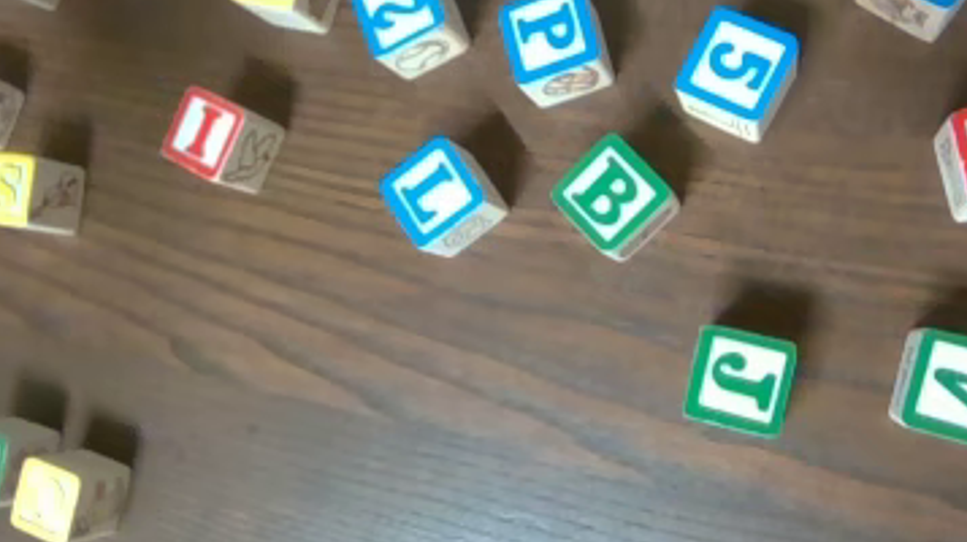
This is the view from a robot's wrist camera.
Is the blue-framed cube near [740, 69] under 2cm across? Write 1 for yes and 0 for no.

0

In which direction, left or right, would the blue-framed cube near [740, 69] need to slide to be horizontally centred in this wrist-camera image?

left

